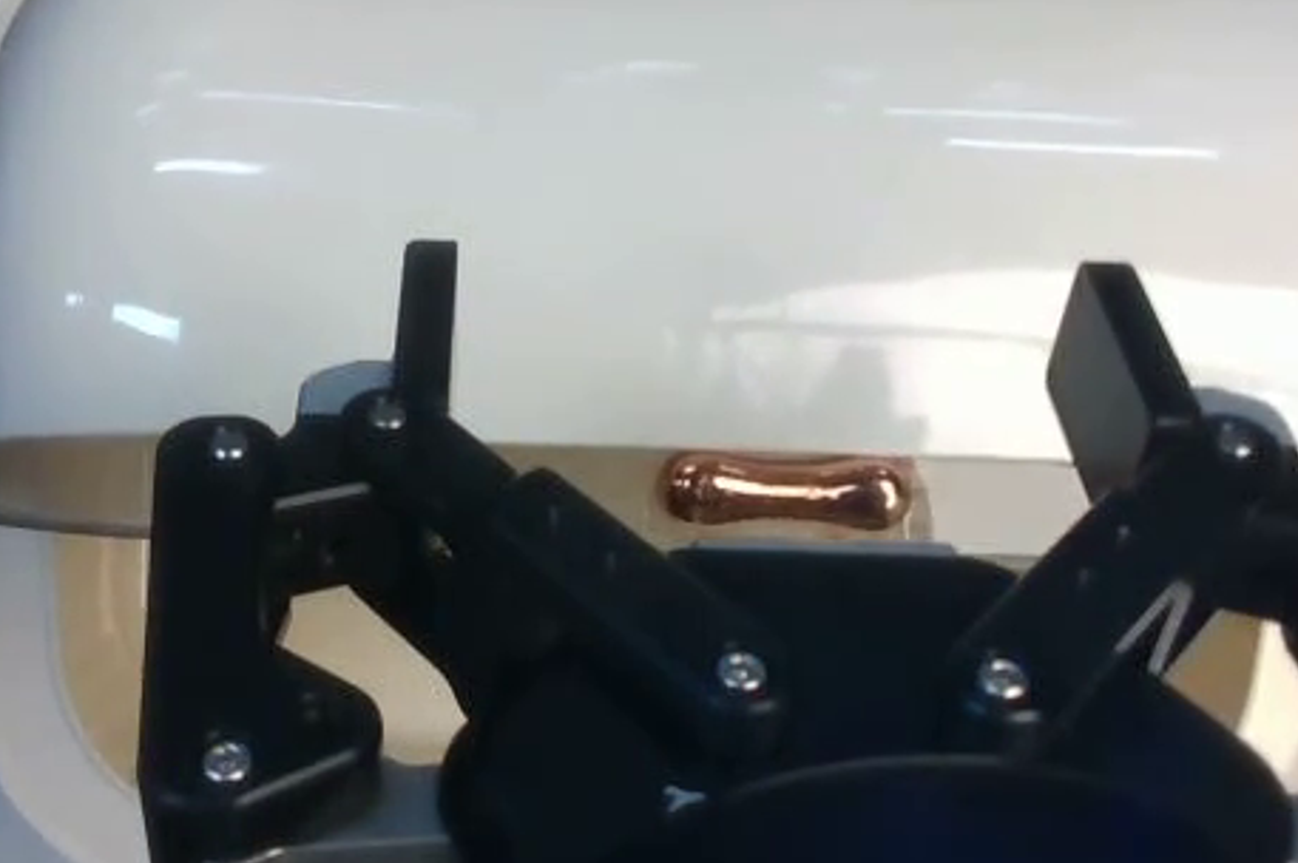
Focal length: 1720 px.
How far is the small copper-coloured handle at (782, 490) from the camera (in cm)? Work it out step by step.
True size ≈ 4.4 cm
Edges: (662, 486), (909, 495)
Size in the image = √((909 - 662)² + (495 - 486)²) = 247 px
Depth = focal length · true size / size in the image = 1720 · 4.4 / 247 = 30.6 cm
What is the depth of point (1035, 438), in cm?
31.3
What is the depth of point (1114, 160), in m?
0.33
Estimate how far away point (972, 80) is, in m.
0.34
